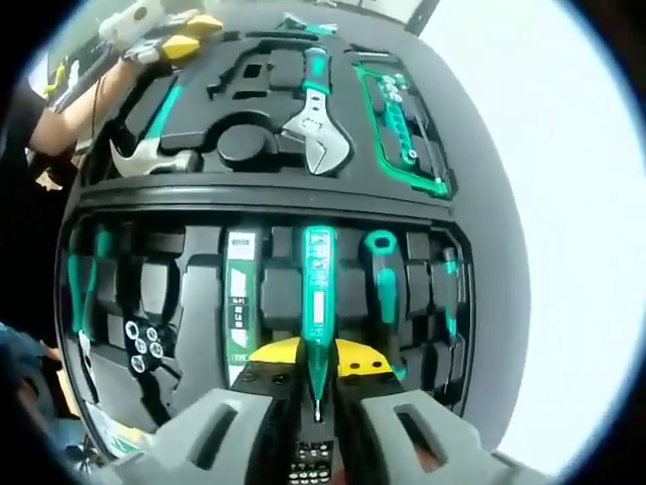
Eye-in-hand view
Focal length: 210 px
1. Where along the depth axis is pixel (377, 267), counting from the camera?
Around 134 mm.
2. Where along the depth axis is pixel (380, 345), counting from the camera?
Around 122 mm.
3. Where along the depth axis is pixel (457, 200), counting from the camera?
Around 164 mm.
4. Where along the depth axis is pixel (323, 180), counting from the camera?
Around 137 mm.
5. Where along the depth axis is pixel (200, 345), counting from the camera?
Around 101 mm.
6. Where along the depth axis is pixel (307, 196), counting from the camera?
Around 134 mm.
